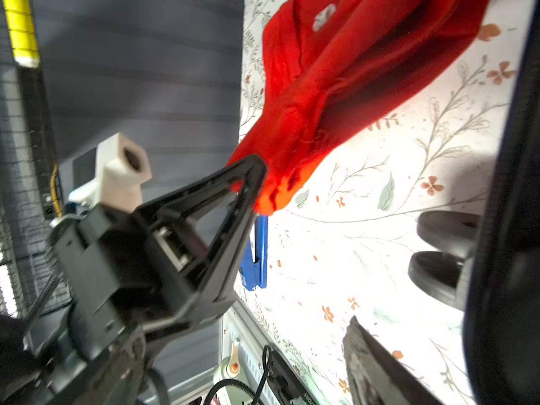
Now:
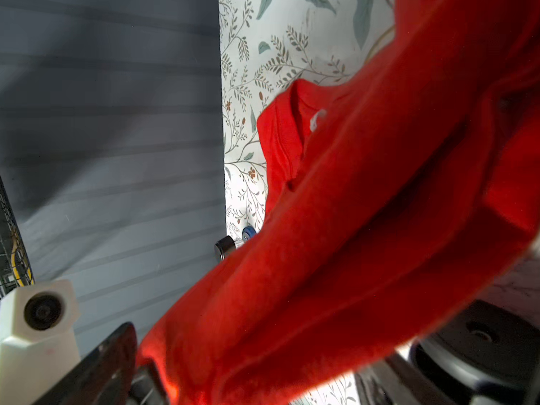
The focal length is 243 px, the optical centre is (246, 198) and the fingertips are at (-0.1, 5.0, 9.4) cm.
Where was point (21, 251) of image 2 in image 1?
[58, 176]
